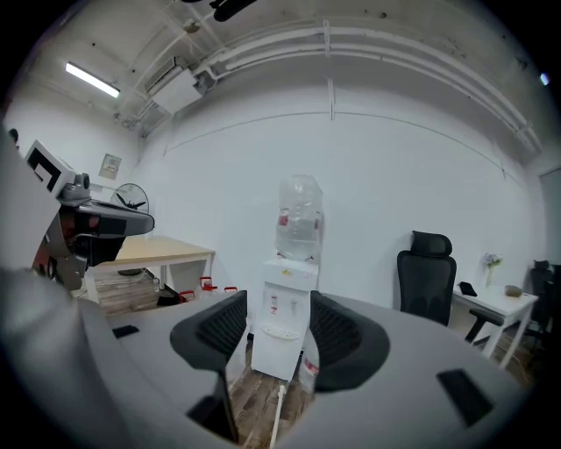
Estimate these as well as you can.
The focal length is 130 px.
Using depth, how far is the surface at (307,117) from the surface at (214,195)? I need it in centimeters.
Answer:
113.4cm
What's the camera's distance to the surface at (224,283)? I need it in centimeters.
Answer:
107.3cm
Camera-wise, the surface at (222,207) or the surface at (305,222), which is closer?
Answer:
The surface at (305,222)
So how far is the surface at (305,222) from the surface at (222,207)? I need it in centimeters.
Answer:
82.4cm
